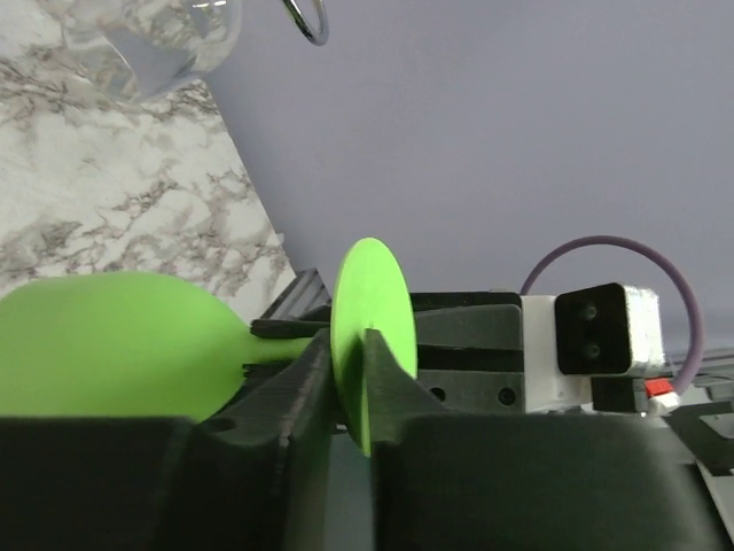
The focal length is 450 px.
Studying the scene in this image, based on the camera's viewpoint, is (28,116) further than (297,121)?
No

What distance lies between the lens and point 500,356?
206 millimetres

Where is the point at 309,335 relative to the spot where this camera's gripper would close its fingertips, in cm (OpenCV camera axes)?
(-1.6, 0.1, 1.8)

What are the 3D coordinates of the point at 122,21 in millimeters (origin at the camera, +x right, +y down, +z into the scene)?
(-131, -136, 233)

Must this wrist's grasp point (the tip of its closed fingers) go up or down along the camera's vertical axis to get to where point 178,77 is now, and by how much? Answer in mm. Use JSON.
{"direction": "up", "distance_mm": 139}

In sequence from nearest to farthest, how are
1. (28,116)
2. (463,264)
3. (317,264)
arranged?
(28,116), (463,264), (317,264)

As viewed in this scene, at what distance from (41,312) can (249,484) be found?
149mm

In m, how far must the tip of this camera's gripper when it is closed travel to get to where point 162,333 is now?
0.066

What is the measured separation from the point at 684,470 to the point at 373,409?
57mm

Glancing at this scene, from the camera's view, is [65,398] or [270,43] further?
[270,43]

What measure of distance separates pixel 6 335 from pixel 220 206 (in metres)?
0.470

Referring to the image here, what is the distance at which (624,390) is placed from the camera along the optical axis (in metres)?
0.199

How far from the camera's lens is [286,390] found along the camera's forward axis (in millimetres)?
92

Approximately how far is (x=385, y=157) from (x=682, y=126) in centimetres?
37.5

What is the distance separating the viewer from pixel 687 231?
59.5cm

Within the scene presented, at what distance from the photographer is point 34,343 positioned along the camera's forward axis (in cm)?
14.8

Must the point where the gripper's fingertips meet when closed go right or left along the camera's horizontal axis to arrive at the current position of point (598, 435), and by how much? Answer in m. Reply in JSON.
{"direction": "right", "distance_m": 0.023}

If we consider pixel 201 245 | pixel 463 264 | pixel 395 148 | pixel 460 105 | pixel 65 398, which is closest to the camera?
pixel 65 398

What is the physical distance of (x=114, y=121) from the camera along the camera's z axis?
18.48 inches

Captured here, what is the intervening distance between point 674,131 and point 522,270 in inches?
10.24

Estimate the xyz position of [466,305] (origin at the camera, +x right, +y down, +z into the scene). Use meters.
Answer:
(0.047, 0.012, 0.223)

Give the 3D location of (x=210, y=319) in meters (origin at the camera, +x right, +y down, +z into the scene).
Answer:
(-0.059, 0.014, 0.165)

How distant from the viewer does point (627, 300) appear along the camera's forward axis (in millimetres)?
194

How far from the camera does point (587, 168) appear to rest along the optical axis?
590 millimetres

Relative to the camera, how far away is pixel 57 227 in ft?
1.281

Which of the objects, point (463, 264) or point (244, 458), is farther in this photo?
point (463, 264)

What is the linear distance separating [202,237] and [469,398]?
0.449 m
